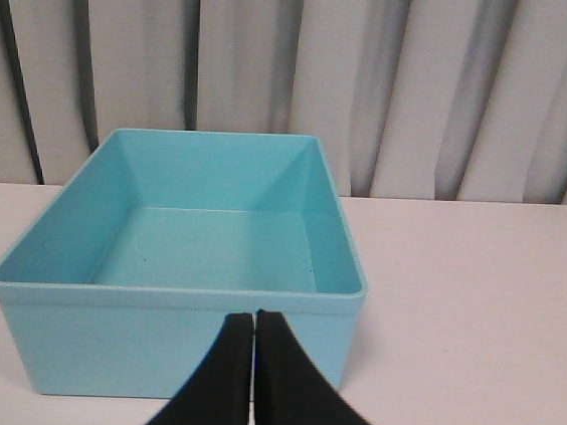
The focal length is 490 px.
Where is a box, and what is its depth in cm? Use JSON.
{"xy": [180, 230], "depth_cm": 56.5}
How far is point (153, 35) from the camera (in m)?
0.558
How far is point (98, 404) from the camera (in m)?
0.353
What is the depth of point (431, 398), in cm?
37.3
